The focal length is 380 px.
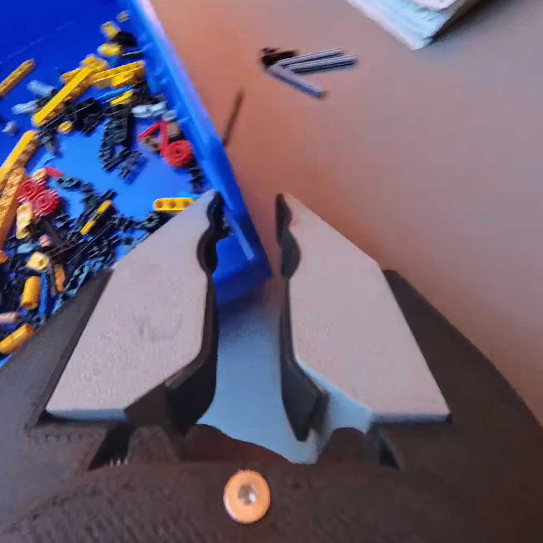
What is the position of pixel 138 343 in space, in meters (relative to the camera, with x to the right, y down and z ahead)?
(-0.027, 0.014, 0.076)

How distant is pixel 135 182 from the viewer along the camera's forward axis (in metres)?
0.218

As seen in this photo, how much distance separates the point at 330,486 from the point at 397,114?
19.9cm

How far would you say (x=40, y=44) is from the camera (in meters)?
0.274

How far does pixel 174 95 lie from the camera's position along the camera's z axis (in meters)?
0.157

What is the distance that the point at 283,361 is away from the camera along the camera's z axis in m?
0.078

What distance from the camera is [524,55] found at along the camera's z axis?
0.200 meters

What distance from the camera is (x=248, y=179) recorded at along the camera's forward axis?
212 mm

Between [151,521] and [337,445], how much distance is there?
28 mm

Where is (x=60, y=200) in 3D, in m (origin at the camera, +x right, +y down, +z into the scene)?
(-0.129, -0.044, 0.221)

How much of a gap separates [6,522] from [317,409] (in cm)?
4.9

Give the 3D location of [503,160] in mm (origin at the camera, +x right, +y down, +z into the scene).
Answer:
(112, -55, 187)

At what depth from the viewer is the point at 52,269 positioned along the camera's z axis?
8.03 inches

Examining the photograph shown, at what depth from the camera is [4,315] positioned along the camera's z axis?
19.8cm

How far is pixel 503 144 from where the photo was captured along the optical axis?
0.189m
